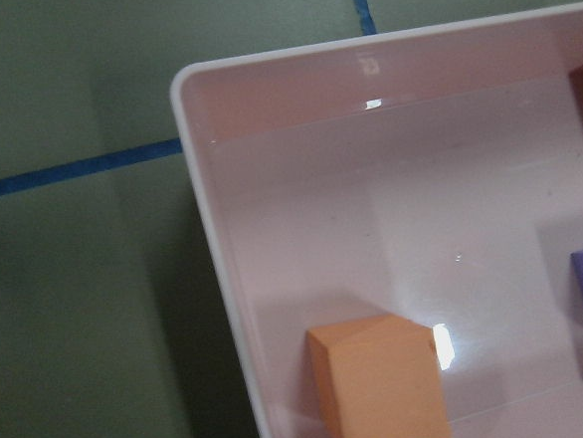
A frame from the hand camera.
The point at [463, 245] is how far from the camera?
Answer:
I'd say 0.32 m.
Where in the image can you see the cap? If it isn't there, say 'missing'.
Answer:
missing
Where in the image can you see an orange block? If it isn't there, say 'missing'.
Answer:
[383, 390]
